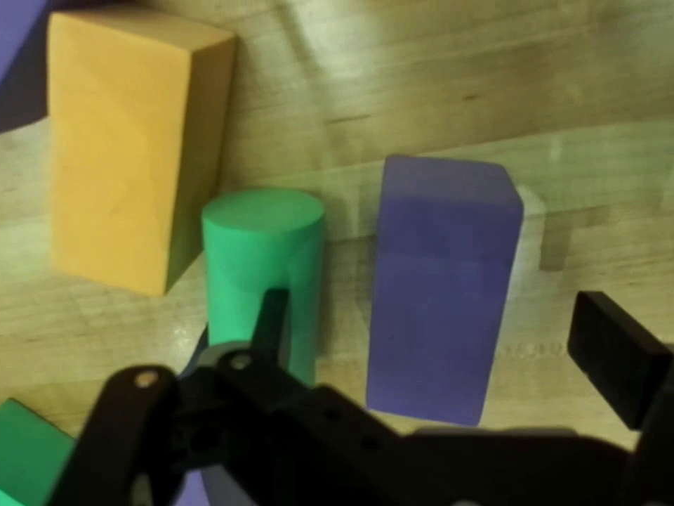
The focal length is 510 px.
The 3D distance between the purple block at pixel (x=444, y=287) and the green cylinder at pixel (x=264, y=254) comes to 5 centimetres.
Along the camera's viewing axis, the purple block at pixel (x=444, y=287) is 14 centimetres out.
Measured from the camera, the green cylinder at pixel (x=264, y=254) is 15 centimetres away.
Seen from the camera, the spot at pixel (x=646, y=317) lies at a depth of 18 centimetres.
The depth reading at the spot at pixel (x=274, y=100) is 17 centimetres.
